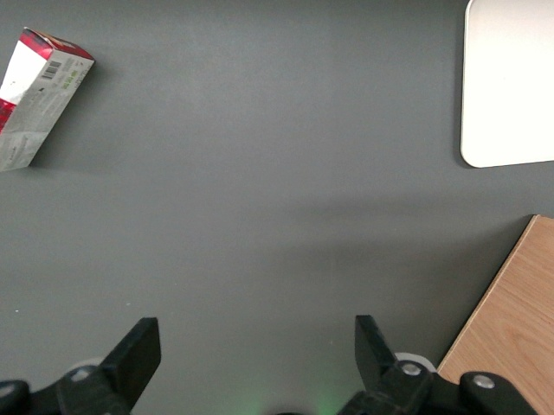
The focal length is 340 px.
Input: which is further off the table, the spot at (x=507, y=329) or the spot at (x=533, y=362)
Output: the spot at (x=533, y=362)
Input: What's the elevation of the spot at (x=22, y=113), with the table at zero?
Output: roughly 0.082 m
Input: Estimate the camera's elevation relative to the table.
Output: roughly 0.562 m
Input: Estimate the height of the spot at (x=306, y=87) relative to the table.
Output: roughly 0.000 m
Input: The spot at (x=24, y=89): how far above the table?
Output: roughly 0.101 m
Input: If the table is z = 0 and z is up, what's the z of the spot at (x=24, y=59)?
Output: roughly 0.101 m
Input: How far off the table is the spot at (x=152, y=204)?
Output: roughly 0.000 m
